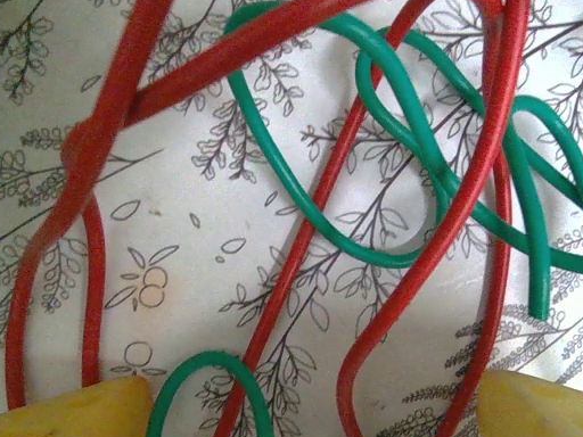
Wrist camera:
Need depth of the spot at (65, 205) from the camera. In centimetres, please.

~7.1 cm.

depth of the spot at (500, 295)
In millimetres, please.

~96 mm.

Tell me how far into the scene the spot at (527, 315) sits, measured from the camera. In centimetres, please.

~9.8 cm.

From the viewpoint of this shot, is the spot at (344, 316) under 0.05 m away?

No.

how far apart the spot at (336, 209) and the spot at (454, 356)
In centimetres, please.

~4.3 cm.

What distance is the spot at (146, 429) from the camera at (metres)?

~0.092 m.

